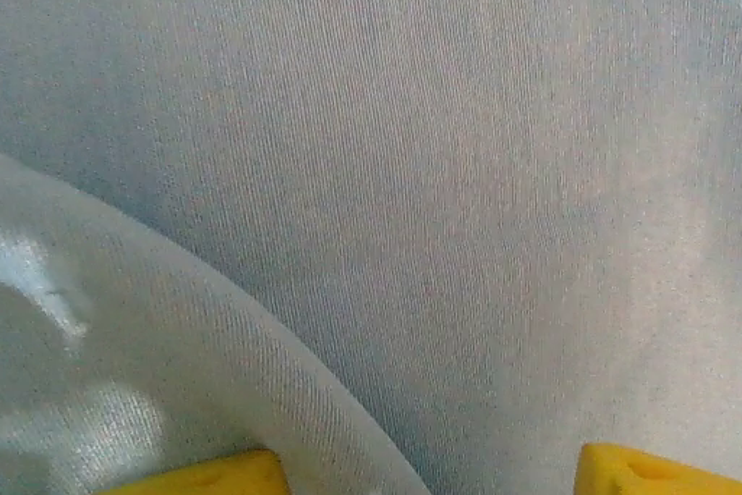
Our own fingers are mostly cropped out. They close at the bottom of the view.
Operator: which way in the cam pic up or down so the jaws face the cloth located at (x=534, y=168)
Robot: up
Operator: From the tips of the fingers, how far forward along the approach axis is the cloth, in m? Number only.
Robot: 0.024
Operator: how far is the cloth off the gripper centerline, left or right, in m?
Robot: right 0.019
